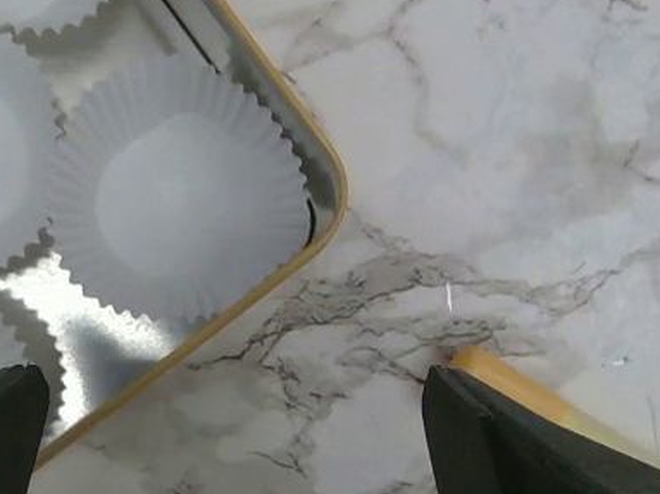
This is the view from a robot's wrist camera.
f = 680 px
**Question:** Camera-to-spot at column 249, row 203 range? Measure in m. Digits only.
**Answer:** 0.24

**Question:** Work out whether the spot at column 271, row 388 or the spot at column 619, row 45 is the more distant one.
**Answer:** spot at column 619, row 45

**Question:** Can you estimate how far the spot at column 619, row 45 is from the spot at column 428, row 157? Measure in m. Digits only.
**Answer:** 0.09

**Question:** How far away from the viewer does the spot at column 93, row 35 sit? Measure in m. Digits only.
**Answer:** 0.23

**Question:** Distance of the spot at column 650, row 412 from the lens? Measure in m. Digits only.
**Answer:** 0.26

